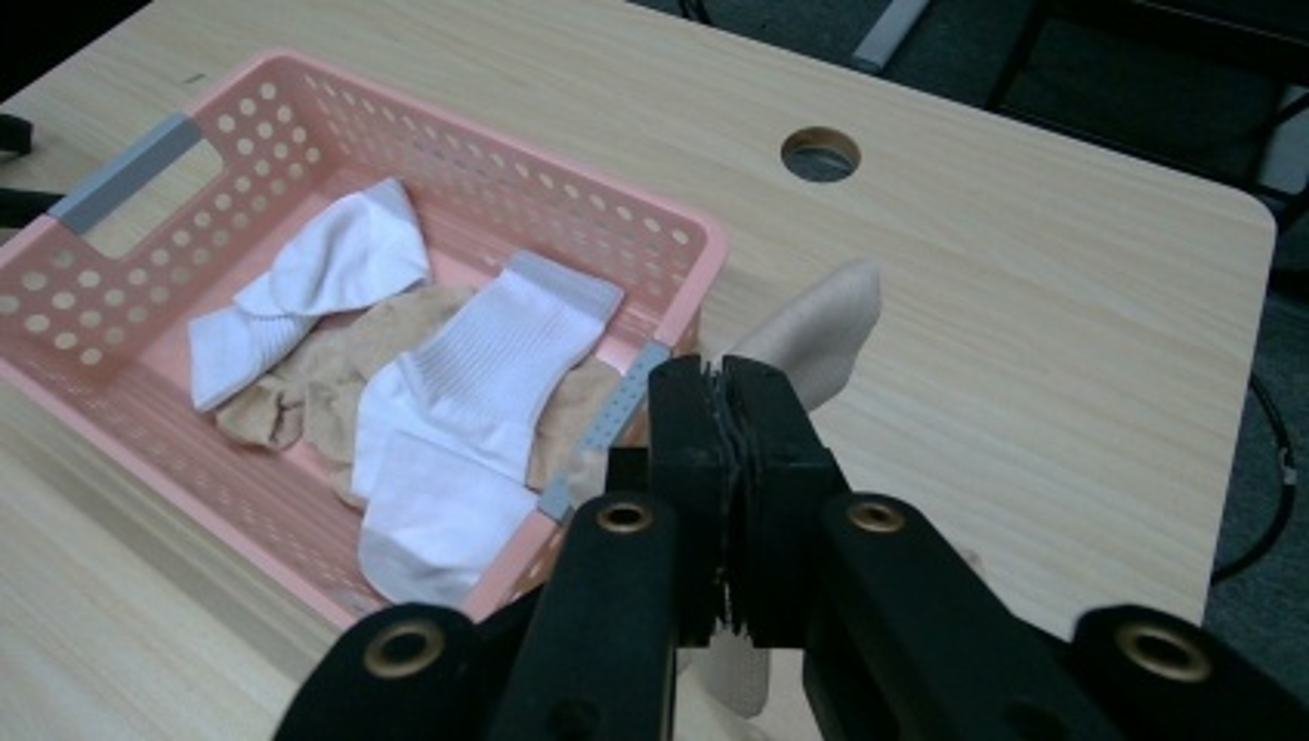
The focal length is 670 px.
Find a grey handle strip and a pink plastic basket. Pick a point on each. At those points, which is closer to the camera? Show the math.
Grey handle strip: pixel (143, 162), depth: about 33.4 cm
Pink plastic basket: pixel (307, 131), depth: about 40.2 cm
Comparison: 33.4 < 40.2
Answer: grey handle strip
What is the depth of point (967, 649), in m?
0.05
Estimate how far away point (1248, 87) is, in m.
1.28
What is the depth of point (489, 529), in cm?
30.5
